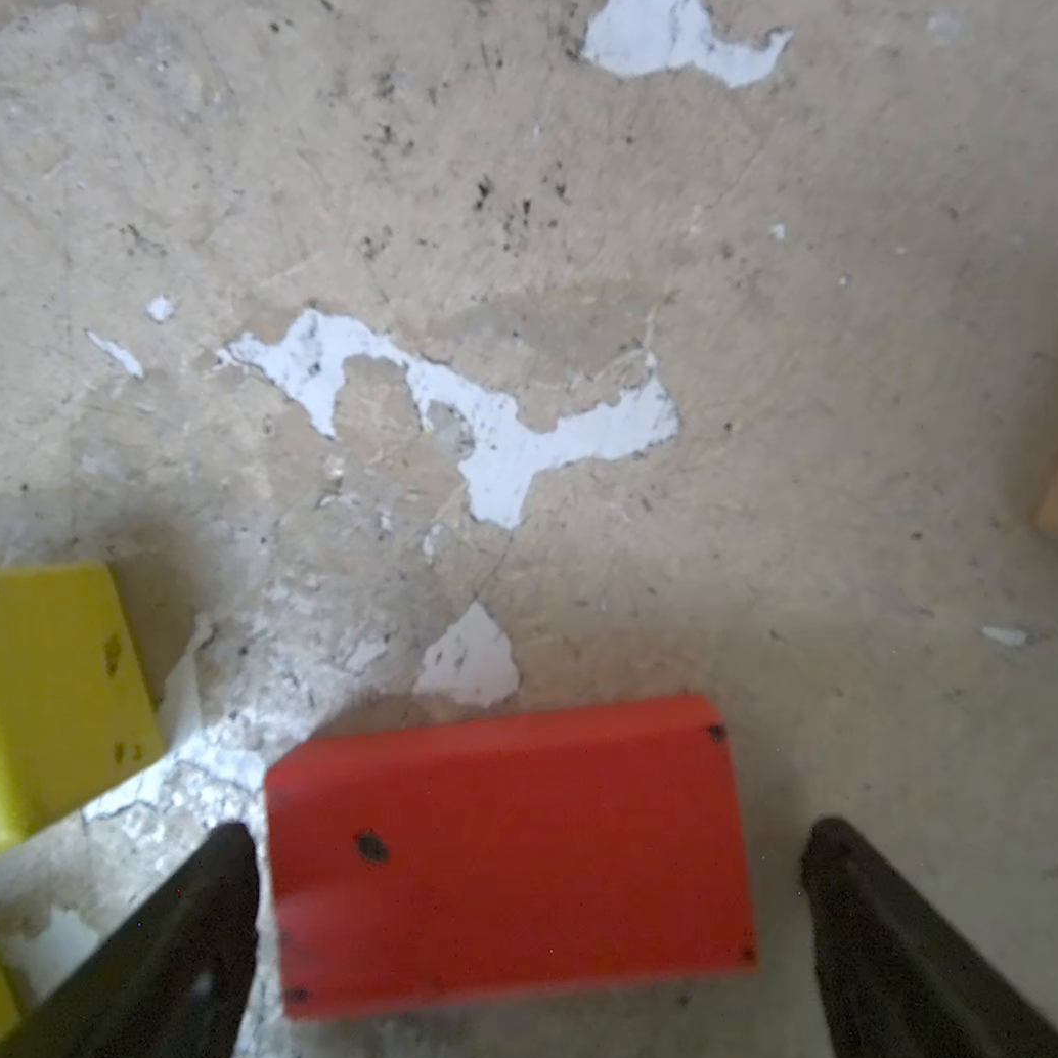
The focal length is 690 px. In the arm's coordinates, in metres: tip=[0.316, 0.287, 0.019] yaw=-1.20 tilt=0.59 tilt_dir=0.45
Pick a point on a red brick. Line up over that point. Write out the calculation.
Red brick: at (511, 858)
Going straight down, the gripper lands at: (520, 864)
Offset right in the image ≈ -0.001 m
Offset up in the image ≈ 0.003 m
Image right, in the arm's axes = (cos(yaw), sin(yaw)) = (cos(-1.20), sin(-1.20)) = (0.362, -0.932)
Image up, in the arm's axes = (-sin(yaw), cos(yaw)) = (0.932, 0.362)
Move = offset right * image right + offset up * image up = -0.001 * (0.362, -0.932) + 0.003 * (0.932, 0.362) = (0.002, 0.002) m
Target = tip + move = (0.316, 0.287) + (0.002, 0.002) = (0.318, 0.289) m
Distance to move = sqrt(0.002^2 + 0.002^2) = 0.003 m
Lined up to begin with (within 0.02 m)? 0.003 < 0.02, so yes
